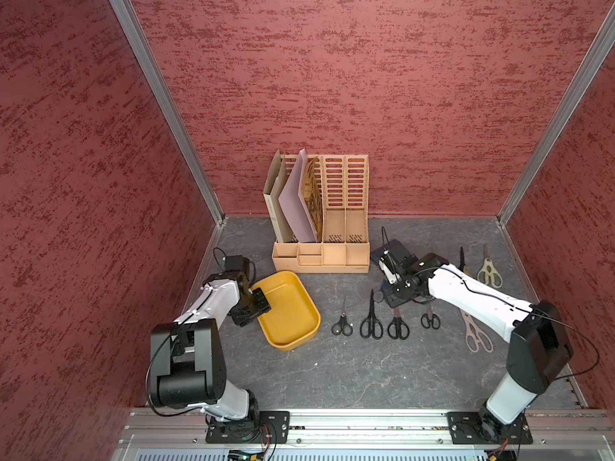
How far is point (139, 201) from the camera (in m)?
0.805
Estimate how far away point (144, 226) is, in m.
0.819
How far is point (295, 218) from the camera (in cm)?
101.9
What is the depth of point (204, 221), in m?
1.175
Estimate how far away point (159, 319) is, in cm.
89.4
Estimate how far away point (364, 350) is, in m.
0.889
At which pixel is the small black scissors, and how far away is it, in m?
(342, 327), 0.929 m
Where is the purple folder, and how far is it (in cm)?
(290, 199), 95.7 cm
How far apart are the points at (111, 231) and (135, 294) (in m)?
0.182
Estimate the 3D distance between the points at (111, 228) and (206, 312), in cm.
40.0
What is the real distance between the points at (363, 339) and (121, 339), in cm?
63.3
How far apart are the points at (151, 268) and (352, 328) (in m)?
0.609
